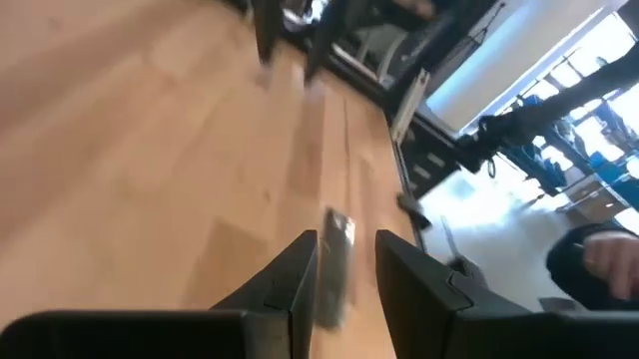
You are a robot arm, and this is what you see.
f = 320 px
Find the distance between the spot at pixel (609, 149) and the camera.

389.4cm

Okay, the spot at pixel (198, 98) versus the spot at pixel (48, 104): which one's closer to the camera?

the spot at pixel (48, 104)

which one closer to camera, the spot at pixel (198, 190) or the spot at pixel (430, 313)?

the spot at pixel (430, 313)

Between the spot at pixel (49, 111) and the sachet near (334, 261), which is at greater depth?

the sachet near (334, 261)

Need depth of the spot at pixel (580, 199) from the camera.

409.9cm

What is the true 3D distance from the spot at pixel (609, 149) to the spot at pixel (430, 313)?

519.5cm

